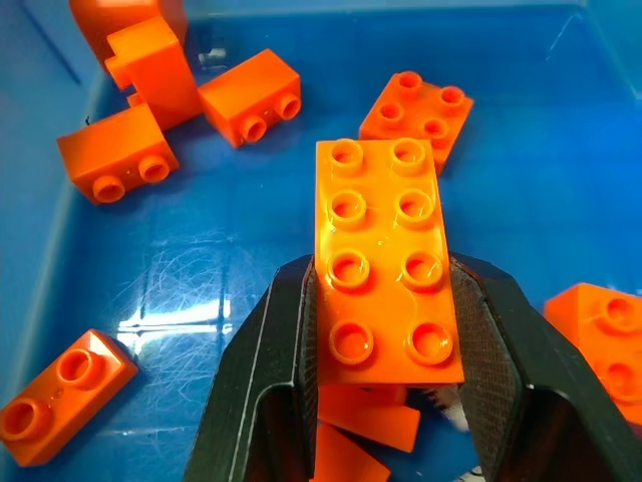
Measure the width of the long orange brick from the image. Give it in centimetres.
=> 3.2
